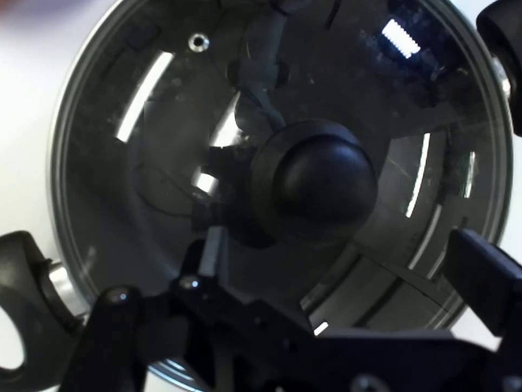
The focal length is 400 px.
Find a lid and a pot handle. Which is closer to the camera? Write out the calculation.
Lid: at (287, 134), depth ≈ 17.5 cm
Pot handle: at (2, 271), depth ≈ 20.3 cm
Compare the depths: 17.5 < 20.3
Closer: lid
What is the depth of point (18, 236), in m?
0.209
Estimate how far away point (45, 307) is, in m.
0.207
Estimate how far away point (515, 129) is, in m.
0.246
